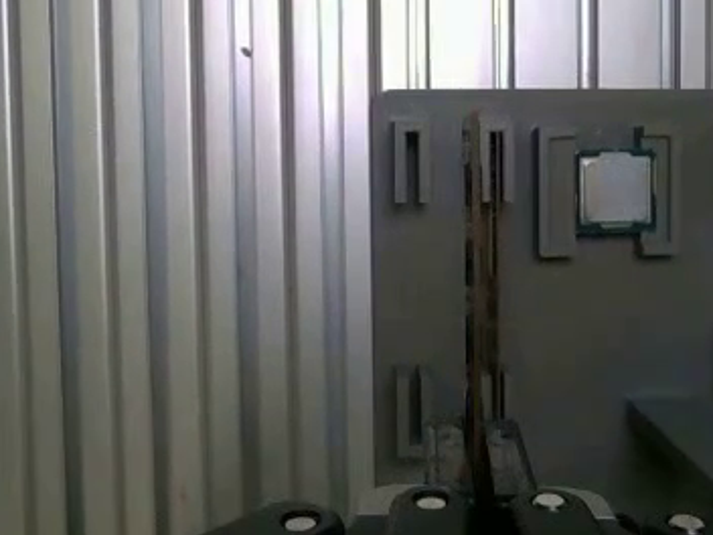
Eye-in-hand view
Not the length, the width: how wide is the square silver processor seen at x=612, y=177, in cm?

roughly 3.3 centimetres

